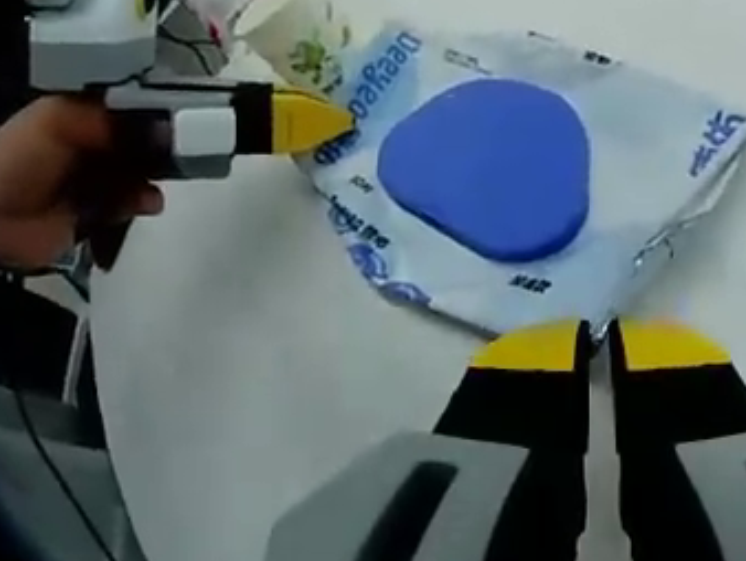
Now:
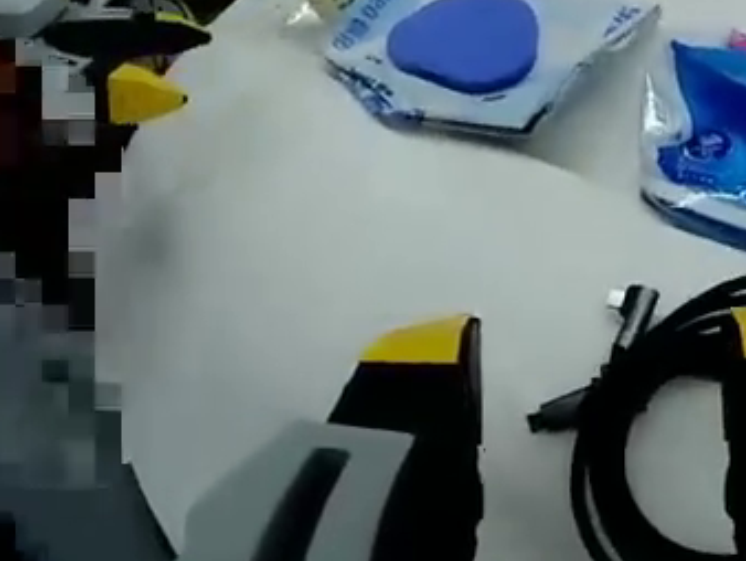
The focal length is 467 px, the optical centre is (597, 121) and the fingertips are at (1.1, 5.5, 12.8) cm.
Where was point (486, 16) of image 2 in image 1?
[512, 125]
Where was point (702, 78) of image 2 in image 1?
out of view
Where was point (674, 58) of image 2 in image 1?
out of view
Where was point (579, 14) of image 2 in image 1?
[649, 125]
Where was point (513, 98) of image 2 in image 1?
[562, 284]
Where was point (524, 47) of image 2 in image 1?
[570, 186]
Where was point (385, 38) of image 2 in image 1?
[376, 152]
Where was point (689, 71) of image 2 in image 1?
out of view
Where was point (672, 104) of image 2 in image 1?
out of view
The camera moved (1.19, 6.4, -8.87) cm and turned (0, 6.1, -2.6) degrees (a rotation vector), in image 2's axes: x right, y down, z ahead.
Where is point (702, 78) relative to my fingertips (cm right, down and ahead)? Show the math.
Same point in image 1: out of view, so can't triangulate
Depth by eye ≈ 18.6 cm
Right of the camera = (x − centre x) × depth / focal length = (702 − 597) × 18.6 / 467 = 4.2 cm
Down from the camera = (y − centre y) × depth / focal length = (78 − 121) × 18.6 / 467 = -1.7 cm
From the fingertips = (right, down, depth) − fingertips = (4.2, -1.7, 18.6) − (1.1, 5.5, 12.8) = (3.1, -7.2, 5.8) cm
Between the fingers? no
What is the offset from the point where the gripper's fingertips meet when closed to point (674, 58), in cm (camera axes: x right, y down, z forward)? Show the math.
Same point in image 1: out of view, so can't triangulate
Depth by eye ≈ 19.0 cm
Right of the camera = (x − centre x) × depth / focal length = (674 − 597) × 19.0 / 467 = 3.1 cm
Down from the camera = (y − centre y) × depth / focal length = (58 − 121) × 19.0 / 467 = -2.6 cm
From the fingertips = (right, down, depth) − fingertips = (3.1, -2.6, 19.0) − (1.1, 5.5, 12.8) = (2.0, -8.1, 6.2) cm
Between the fingers? no
